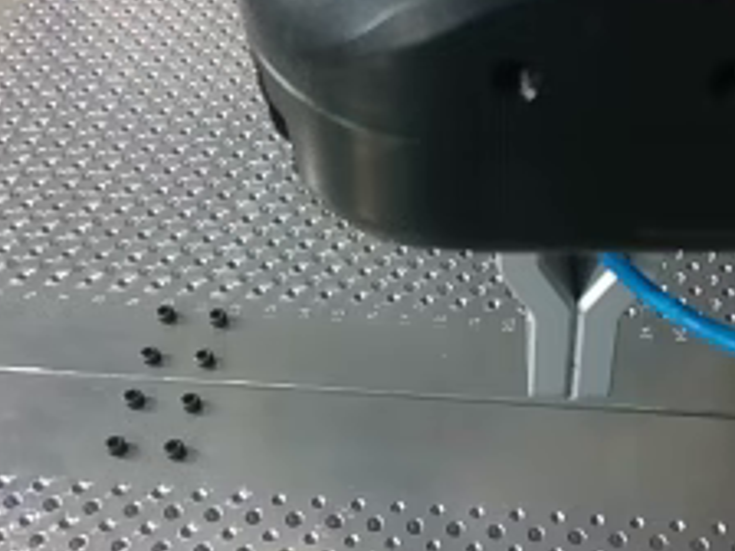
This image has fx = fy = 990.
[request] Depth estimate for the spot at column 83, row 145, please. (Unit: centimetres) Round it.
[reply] 71 cm
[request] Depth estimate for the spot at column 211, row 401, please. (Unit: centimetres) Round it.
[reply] 55 cm
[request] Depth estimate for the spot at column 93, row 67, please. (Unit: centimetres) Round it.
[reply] 77 cm
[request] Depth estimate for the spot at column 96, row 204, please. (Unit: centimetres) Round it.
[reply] 67 cm
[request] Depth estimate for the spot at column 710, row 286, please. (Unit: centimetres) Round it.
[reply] 58 cm
